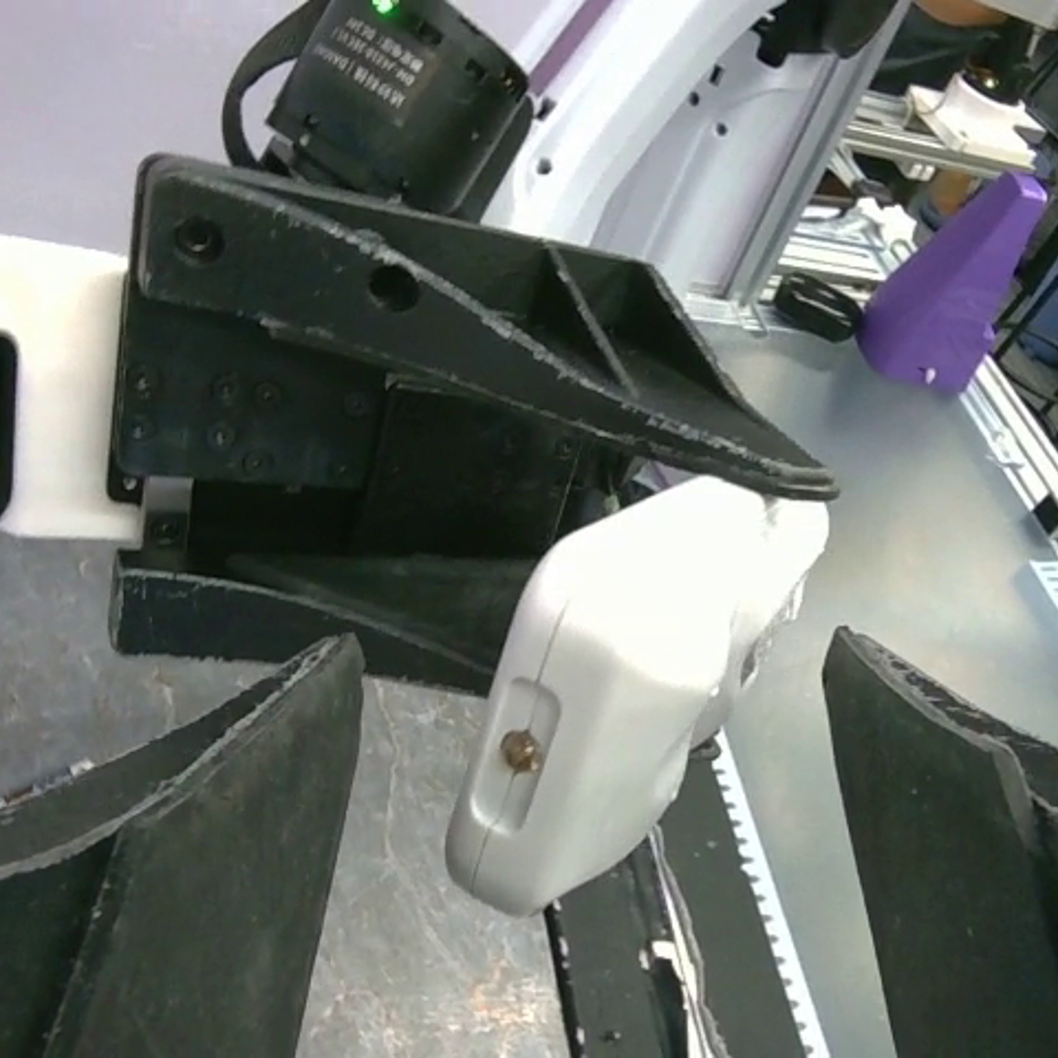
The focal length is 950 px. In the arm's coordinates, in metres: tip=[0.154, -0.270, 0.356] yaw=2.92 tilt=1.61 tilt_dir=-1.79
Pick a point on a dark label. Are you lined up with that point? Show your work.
Dark label: pixel (382, 60)
Spot straight below the gripper: (593, 654)
Offset right in the picture: about -0.060 m
Offset up in the picture: about 0.176 m
Picture right, in the arm's axes = (cos(yaw), sin(yaw)) = (cos(2.92), sin(2.92)) = (-0.976, 0.220)
Picture up, in the arm's axes = (-sin(yaw), cos(yaw)) = (-0.220, -0.976)
Move = offset right * picture right + offset up * picture up = -0.060 * (-0.976, 0.220) + 0.176 * (-0.220, -0.976) = (0.020, -0.185) m
Goal = tip + move = (0.154, -0.270) + (0.020, -0.185) = (0.174, -0.455) m
Length of the move = sqrt(0.020^2 + (-0.185)^2) = 0.186 m
Lined up (within 0.02 m)? 0.186 >= 0.02, so no
